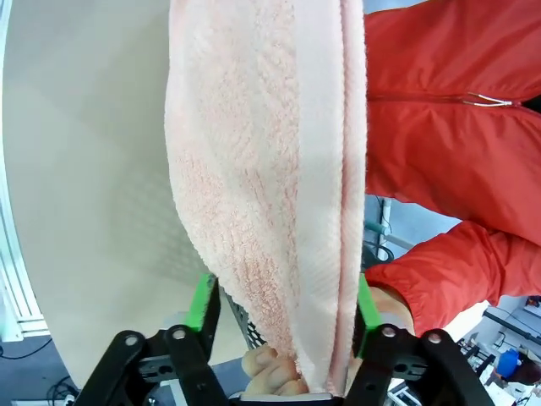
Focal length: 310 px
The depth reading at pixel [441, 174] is 396 millimeters.
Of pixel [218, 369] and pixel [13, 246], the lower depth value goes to pixel [13, 246].
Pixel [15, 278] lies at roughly 504 millimeters from the camera.
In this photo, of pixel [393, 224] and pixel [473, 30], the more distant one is pixel [393, 224].
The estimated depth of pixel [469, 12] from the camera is 295 millimeters.
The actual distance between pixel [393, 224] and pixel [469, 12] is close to 2073 millimeters.
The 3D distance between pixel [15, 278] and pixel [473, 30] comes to 964 millimeters.
